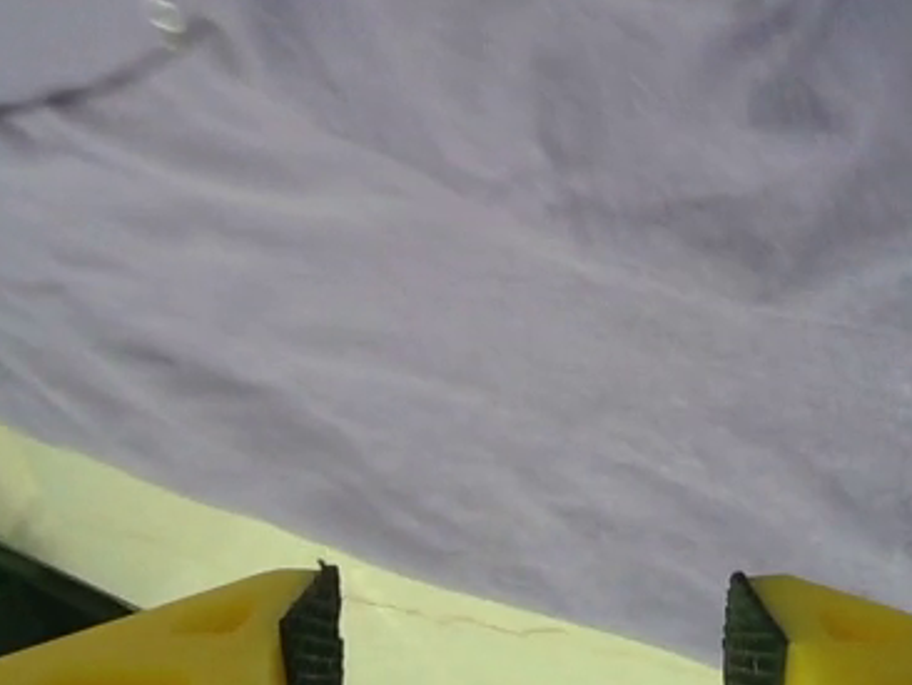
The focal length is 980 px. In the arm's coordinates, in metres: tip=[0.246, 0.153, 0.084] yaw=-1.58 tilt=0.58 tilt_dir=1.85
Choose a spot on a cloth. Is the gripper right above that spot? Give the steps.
Cloth: pixel (676, 168)
Spot straight below the gripper: (804, 244)
Gap right in the picture ≈ -0.022 m
Gap up in the picture ≈ 0.007 m
Picture right, in the arm's axes = (cos(yaw), sin(yaw)) = (cos(-1.58), sin(-1.58)) = (-0.009, -1.000)
Picture up, in the arm's axes = (-sin(yaw), cos(yaw)) = (1.000, -0.009)
Move = gap right × picture right + gap up × picture up = -0.022 × (-0.009, -1.000) + 0.007 × (1.000, -0.009) = (0.007, 0.022) m
Goal = tip + move = (0.246, 0.153) + (0.007, 0.022) = (0.253, 0.175) m
Length of the move = √(0.007² + 0.022²) = 0.023 m
Lined up (within 0.02 m)? 0.023 ≥ 0.02, so no
